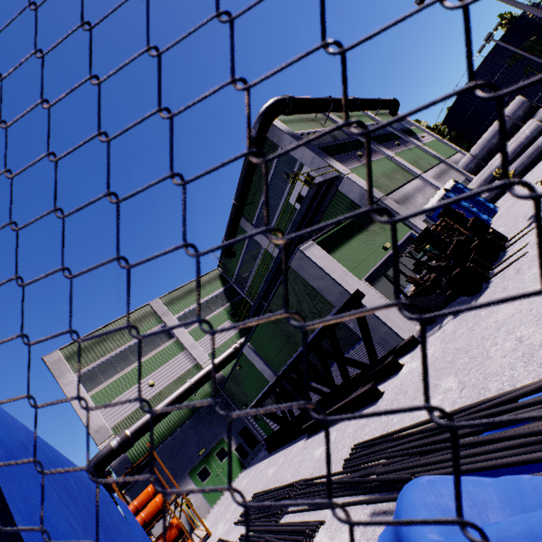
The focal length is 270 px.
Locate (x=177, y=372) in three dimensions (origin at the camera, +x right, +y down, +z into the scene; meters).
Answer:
(-7.41, 7.99, 21.67)

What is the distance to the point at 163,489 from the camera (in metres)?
0.30

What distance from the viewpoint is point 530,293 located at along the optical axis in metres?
0.21

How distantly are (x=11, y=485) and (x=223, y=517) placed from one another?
1586cm

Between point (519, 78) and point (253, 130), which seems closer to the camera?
point (253, 130)

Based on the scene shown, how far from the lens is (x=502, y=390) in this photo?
3811 mm

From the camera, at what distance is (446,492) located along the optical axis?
2.59 m

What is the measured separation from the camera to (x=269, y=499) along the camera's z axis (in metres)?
8.36

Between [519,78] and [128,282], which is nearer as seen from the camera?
[128,282]

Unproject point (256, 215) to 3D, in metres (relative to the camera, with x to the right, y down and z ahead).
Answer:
(-1.25, -4.71, 22.86)

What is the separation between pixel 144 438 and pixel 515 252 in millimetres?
21979

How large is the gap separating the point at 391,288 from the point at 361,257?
5.72ft

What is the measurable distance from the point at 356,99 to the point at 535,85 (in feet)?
112

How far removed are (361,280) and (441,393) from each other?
593 cm

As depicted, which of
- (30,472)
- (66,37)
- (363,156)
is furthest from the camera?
(363,156)

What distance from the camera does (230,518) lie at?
442 inches

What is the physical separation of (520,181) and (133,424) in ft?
72.1

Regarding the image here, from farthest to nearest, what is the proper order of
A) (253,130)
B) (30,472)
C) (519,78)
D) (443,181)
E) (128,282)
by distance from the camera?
(519,78)
(443,181)
(253,130)
(30,472)
(128,282)

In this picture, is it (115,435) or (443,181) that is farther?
(443,181)

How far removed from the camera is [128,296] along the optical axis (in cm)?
34

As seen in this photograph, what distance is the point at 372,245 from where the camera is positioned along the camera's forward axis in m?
12.6

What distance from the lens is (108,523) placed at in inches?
81.8

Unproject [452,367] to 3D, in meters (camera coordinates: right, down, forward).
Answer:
(3.67, 1.94, 5.51)
